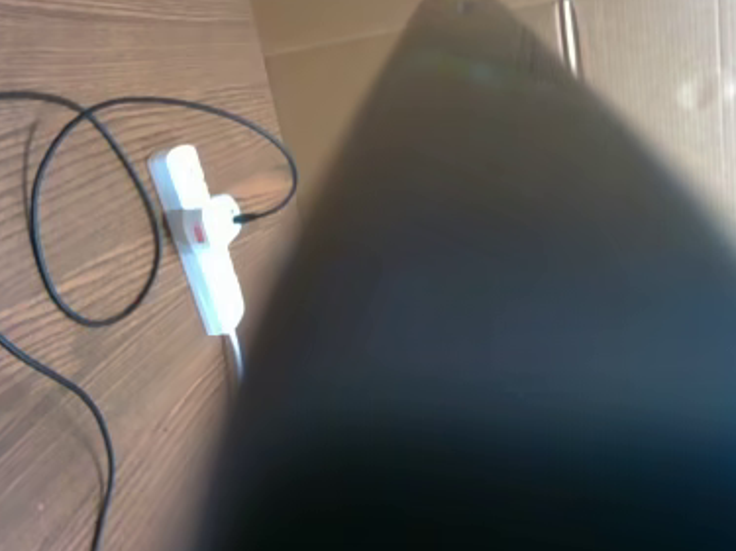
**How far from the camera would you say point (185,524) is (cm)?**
63.6 cm

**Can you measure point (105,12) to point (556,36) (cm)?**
55.6 cm

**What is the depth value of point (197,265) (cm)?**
68.5 cm

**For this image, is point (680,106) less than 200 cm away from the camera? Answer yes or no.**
yes

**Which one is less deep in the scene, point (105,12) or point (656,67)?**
point (105,12)

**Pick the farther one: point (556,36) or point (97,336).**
point (556,36)

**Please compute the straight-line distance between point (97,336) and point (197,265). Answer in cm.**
15.8 cm

